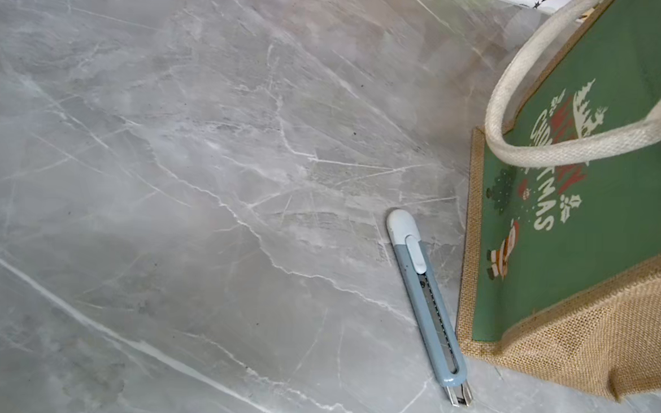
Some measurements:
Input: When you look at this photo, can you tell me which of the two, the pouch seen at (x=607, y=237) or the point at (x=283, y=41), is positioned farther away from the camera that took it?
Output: point at (x=283, y=41)
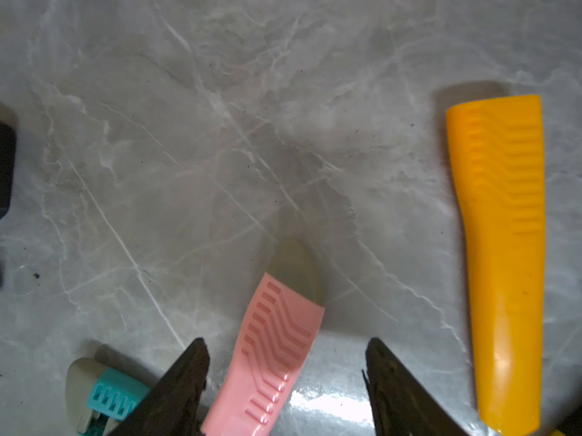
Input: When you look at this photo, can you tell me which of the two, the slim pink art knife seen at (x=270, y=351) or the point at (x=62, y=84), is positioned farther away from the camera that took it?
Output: point at (x=62, y=84)
